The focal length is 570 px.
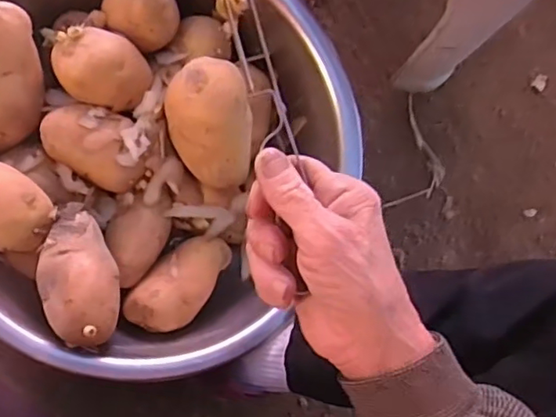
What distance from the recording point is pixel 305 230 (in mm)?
295

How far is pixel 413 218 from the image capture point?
2.302ft

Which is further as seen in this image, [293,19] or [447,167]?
[447,167]

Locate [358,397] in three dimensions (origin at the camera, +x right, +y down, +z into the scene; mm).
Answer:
(43, 103, 313)

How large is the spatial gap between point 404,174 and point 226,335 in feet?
1.00

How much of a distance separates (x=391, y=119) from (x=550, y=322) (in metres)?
0.38

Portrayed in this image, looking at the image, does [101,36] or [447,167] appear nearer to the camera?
[101,36]

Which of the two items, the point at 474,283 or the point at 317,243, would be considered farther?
the point at 474,283

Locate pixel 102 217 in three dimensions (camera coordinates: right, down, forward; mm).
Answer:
(-168, 8, 533)

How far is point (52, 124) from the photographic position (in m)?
0.49

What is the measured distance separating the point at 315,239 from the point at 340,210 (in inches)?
1.16

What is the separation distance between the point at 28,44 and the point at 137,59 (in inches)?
3.61

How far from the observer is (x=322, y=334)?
1.036 feet

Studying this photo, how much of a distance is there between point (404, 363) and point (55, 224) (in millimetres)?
314

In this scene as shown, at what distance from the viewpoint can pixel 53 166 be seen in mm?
498

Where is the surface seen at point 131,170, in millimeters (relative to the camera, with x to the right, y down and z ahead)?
(-134, -34, 513)

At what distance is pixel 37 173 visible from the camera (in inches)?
19.49

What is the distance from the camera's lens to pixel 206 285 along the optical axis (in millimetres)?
543

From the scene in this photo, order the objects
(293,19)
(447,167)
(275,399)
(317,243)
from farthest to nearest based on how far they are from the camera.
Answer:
(447,167)
(275,399)
(293,19)
(317,243)

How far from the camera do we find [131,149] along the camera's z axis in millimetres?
502

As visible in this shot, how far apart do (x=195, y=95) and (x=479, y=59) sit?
39.7 cm

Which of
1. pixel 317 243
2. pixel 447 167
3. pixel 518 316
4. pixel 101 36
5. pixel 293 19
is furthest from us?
pixel 447 167

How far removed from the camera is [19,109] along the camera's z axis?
477mm
